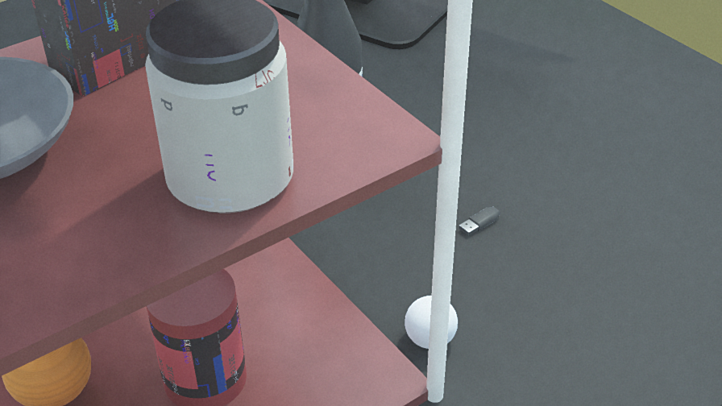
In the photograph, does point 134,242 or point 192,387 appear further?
point 192,387

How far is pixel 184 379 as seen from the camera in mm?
679

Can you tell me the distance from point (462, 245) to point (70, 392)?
0.341 metres

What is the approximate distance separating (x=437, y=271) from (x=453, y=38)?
6.82 inches

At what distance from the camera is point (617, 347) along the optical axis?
757 mm

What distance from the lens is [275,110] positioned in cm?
49.9

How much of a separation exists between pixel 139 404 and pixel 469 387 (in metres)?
0.238

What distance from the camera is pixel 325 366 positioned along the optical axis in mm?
732

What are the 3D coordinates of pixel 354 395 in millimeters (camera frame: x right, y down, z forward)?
(-4, 138, 711)

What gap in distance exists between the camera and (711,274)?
815 millimetres

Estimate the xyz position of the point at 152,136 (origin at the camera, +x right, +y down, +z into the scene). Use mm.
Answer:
(-122, -39, 581)

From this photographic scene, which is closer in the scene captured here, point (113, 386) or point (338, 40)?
point (113, 386)

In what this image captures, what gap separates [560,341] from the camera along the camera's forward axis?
2.499 feet

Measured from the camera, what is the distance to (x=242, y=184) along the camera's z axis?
0.511 metres

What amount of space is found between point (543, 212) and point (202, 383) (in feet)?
1.148

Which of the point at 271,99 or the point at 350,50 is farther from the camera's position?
the point at 350,50

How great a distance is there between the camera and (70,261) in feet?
1.650
